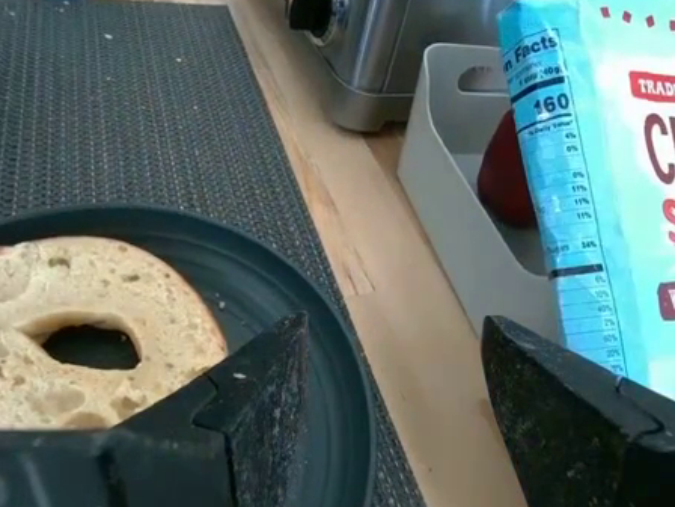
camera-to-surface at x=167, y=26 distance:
399 millimetres
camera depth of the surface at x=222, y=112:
333 millimetres
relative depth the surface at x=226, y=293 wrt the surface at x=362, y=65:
-88 millimetres
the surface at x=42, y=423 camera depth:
155 millimetres
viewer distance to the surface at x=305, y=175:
307 millimetres
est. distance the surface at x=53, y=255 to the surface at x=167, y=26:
276 millimetres
